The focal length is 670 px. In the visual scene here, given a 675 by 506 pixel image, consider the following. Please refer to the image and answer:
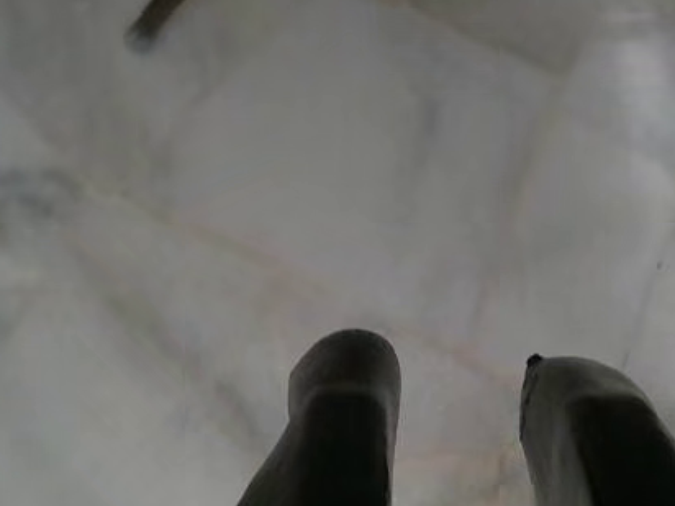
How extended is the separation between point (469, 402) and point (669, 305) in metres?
0.22

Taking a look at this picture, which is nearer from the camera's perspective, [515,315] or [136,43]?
[515,315]

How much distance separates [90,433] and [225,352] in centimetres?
16.2

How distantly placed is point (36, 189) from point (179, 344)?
0.24 meters

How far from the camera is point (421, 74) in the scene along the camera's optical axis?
2.289 ft

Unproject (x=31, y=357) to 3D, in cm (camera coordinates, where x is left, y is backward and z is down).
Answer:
(31.5, -71.2, 11.0)

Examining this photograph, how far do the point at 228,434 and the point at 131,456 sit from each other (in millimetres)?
102

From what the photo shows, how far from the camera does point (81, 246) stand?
0.72 metres

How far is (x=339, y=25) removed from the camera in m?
0.74

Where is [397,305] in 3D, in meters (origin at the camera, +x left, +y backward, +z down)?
(-0.060, -0.660, 0.053)

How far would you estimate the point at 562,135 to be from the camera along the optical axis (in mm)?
658

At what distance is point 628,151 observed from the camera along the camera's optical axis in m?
0.65

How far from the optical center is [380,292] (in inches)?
26.17

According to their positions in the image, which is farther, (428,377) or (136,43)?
(136,43)

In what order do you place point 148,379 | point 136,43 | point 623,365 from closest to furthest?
point 623,365 < point 148,379 < point 136,43

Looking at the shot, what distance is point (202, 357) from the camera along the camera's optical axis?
68.4 centimetres

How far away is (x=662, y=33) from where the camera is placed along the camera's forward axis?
66.3 centimetres
